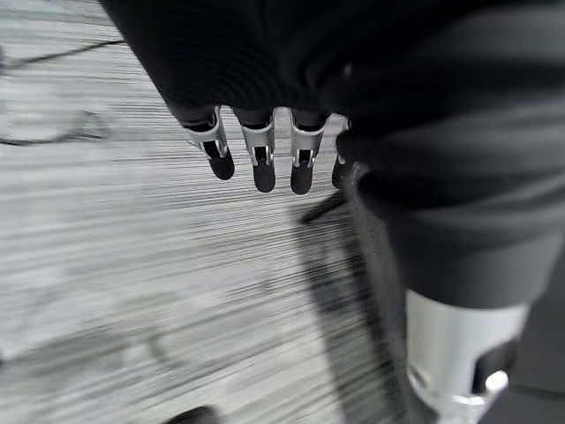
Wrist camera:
> Which is farther away in this picture, the spot at pixel x=61, y=321 or the spot at pixel x=273, y=288?
the spot at pixel x=273, y=288
> camera to the spot at pixel x=124, y=267 distance pls
The depth is 20.5 inches.
> What's the depth to the spot at pixel x=5, y=345?
Somewhere near 16.8 inches.
> Estimate depth: the spot at pixel x=248, y=249.
Roughly 24.9 inches from the viewpoint.
> Could you check if the spot at pixel x=62, y=172 is closer to the camera than 8 inches?
No.
